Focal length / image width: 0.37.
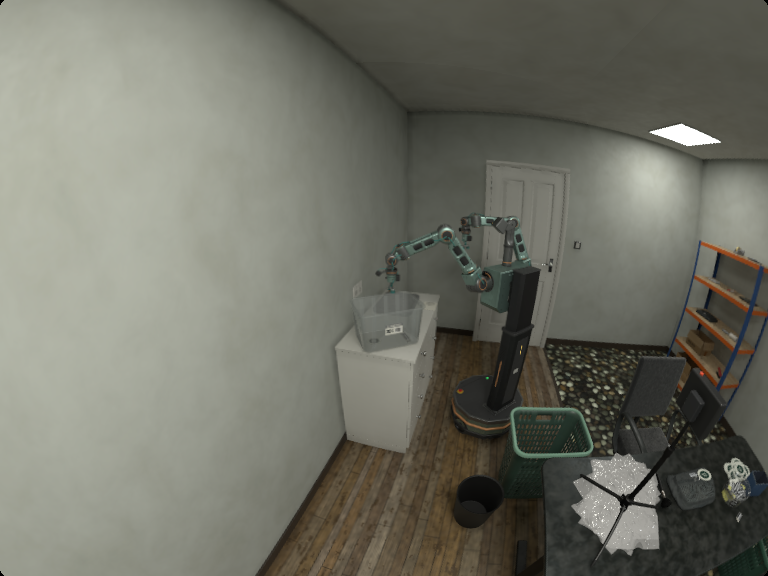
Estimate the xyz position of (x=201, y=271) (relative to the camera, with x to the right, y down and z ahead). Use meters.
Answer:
(-0.538, -0.049, 0.730)

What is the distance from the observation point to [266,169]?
0.94 metres

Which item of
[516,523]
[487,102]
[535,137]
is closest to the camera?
[516,523]

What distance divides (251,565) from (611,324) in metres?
4.07

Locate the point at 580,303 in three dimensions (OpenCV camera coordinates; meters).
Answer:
(2.307, 0.182, 2.830)

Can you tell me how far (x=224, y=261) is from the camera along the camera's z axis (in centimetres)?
81.8

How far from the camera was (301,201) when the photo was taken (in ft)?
3.93

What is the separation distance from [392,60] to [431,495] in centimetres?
276.3

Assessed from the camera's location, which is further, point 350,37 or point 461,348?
point 461,348

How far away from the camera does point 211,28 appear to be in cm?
50.8

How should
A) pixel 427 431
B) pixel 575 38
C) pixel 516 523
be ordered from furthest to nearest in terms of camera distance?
pixel 427 431, pixel 516 523, pixel 575 38

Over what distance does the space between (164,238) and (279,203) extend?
530 mm

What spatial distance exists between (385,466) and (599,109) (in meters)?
3.34

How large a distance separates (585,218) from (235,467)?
353.2 centimetres

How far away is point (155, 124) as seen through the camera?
0.48 m

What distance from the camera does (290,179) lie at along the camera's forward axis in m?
1.09

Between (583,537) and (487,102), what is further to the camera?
(487,102)

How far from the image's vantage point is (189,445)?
2.179 feet

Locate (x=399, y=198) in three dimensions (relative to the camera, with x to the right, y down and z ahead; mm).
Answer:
(154, -887, 2753)

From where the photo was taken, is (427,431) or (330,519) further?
(427,431)

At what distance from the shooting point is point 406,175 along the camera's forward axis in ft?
9.65

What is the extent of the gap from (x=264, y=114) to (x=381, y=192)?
142.4 centimetres

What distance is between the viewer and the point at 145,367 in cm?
54.6
